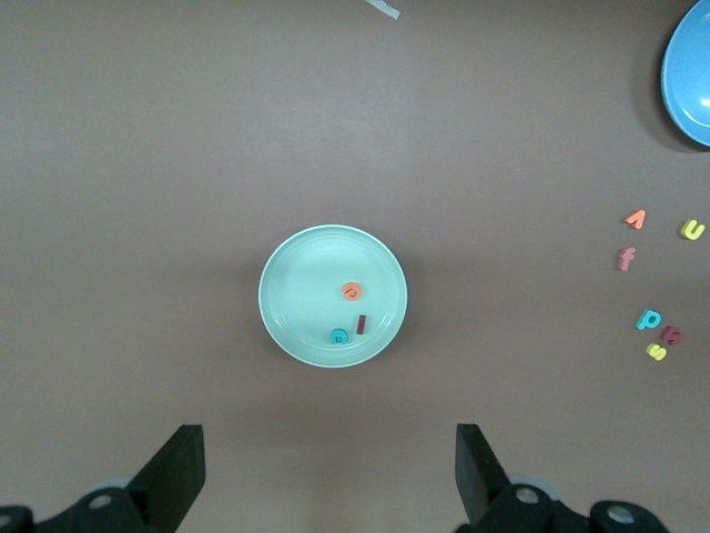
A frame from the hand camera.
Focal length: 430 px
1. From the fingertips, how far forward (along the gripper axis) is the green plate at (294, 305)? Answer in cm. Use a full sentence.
Moving straight along its axis, the tool tip reaches the level of the green plate at (294, 305) after 43.0 cm.
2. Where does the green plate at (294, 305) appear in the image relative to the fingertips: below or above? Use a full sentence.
In the image, the green plate at (294, 305) is above the fingertips.
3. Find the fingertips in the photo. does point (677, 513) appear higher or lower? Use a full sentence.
In the photo, point (677, 513) appears lower than the fingertips.
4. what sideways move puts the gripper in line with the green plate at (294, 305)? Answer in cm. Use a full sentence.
To be in line with the green plate at (294, 305), the fingertips should slide 7.9 cm left.
